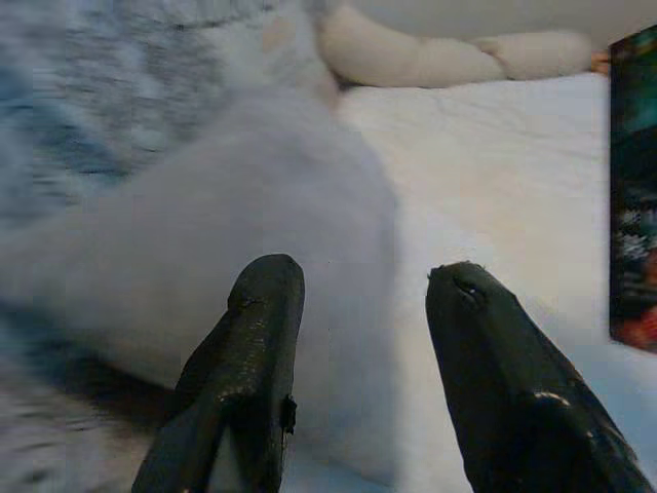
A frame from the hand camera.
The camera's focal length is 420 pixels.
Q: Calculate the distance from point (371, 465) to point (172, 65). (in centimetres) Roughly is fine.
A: Somewhere around 39 cm.
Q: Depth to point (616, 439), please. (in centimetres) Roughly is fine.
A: Approximately 6 cm.
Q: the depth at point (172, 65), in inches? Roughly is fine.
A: It's 16 in away.
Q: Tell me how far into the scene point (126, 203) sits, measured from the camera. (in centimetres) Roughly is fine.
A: The depth is 25 cm.
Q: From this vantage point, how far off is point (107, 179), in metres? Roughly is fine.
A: About 0.30 m.
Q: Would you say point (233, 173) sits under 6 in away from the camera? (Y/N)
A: N
